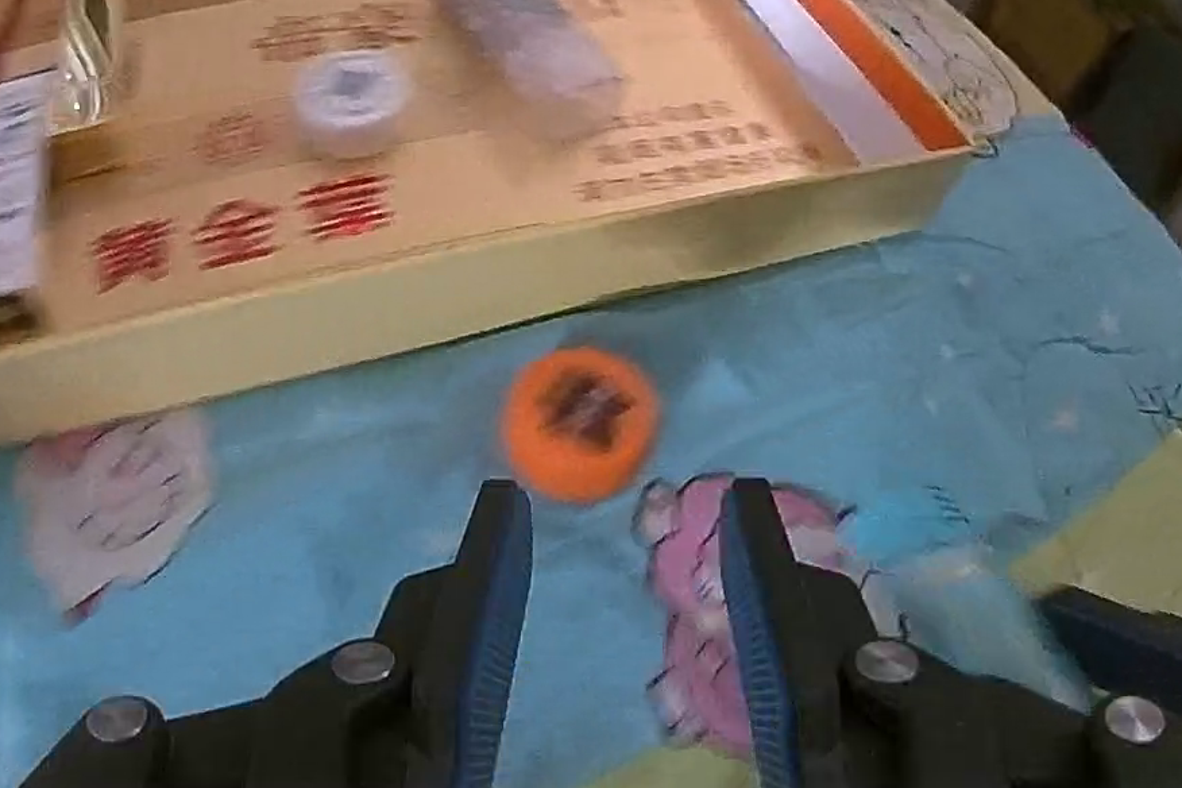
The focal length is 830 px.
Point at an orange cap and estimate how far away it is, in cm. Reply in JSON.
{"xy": [582, 414], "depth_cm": 16.2}
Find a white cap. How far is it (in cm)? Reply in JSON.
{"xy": [348, 107], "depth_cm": 19.9}
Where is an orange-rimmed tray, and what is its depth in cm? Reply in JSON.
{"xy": [373, 333], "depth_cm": 16.4}
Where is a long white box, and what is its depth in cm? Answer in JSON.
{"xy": [2, 212], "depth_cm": 15.8}
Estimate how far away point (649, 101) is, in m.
0.242
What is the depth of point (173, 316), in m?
0.133
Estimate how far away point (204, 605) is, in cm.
13.3
